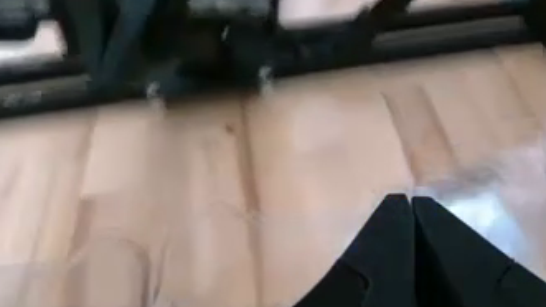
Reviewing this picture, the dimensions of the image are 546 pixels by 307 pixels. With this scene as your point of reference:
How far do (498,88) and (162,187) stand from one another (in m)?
0.333

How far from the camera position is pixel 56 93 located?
1.834 feet

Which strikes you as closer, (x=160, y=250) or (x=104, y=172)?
(x=160, y=250)

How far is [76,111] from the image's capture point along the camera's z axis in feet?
1.836

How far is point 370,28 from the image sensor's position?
1.707 feet

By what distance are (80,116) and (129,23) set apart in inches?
11.17

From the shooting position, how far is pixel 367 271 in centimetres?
7.2

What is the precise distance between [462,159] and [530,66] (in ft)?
0.522

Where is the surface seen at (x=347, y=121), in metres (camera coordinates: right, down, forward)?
(0.071, -0.030, 0.500)

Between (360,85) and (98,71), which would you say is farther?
(360,85)

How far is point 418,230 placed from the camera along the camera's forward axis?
0.086 metres

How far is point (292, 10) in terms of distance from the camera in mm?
638

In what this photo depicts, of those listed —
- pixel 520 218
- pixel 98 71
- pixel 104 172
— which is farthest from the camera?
pixel 104 172

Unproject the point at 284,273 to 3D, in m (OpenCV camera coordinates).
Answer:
(0.010, 0.087, 0.399)

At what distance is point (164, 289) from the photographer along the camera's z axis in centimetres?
40.5

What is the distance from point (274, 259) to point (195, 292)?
0.060m

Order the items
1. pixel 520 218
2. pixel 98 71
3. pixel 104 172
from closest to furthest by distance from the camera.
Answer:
1. pixel 98 71
2. pixel 520 218
3. pixel 104 172

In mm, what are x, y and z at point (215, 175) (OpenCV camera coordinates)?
(-47, 19, 476)

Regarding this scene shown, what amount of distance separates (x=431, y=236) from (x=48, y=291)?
15.43 inches

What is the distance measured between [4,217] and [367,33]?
356 millimetres

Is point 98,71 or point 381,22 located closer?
point 98,71

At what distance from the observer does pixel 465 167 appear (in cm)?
44.3

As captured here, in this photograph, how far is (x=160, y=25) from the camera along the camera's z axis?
1.034ft
